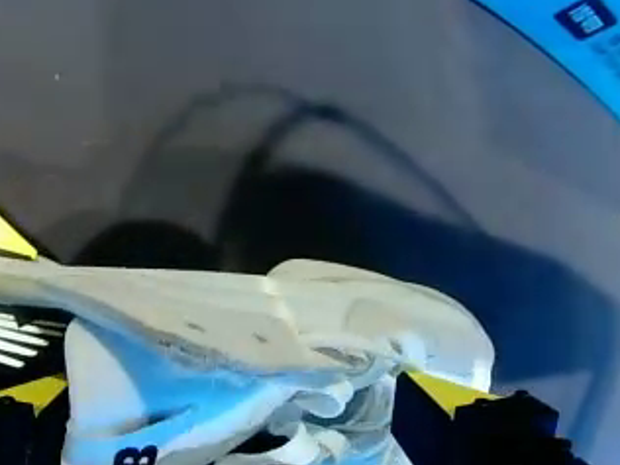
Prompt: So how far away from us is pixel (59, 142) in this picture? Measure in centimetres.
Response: about 15.8 cm

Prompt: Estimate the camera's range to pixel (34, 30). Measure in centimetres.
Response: about 15.4 cm

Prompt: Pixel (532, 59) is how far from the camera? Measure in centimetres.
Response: about 34.4 cm

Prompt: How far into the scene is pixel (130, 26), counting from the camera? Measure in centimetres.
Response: about 17.8 cm

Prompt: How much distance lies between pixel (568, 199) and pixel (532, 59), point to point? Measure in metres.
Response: about 0.139 m

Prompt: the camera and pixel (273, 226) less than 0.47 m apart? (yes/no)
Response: yes

